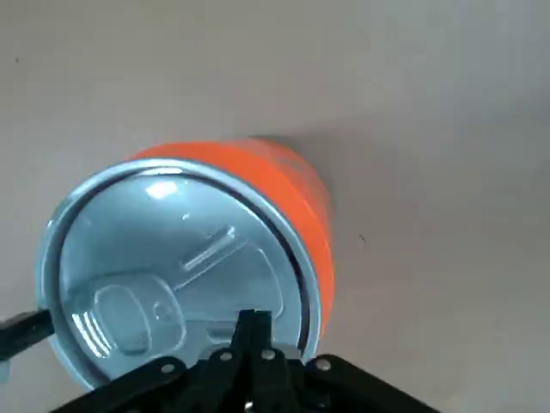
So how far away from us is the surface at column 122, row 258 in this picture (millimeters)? 182 millimeters
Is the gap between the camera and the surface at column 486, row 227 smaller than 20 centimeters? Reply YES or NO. NO
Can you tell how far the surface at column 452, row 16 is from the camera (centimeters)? 31.4 centimeters
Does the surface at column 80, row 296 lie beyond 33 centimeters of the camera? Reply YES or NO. NO
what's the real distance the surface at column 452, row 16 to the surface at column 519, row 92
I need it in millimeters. 97 millimeters
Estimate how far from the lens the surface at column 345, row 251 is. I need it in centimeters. 37.5 centimeters
